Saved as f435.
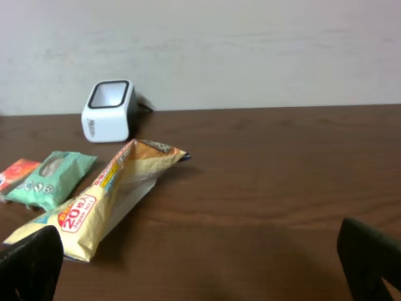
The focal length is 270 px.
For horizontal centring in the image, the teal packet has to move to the right.
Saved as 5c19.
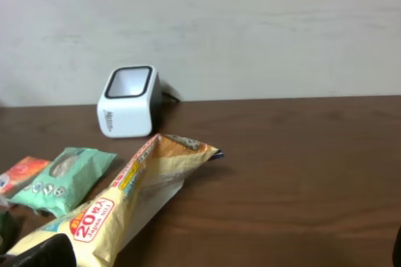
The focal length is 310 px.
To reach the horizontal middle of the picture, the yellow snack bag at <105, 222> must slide right.
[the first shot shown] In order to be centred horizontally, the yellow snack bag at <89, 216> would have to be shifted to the right.
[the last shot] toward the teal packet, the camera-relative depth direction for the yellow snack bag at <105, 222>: farther
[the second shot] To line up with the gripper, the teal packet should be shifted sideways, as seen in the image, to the right.
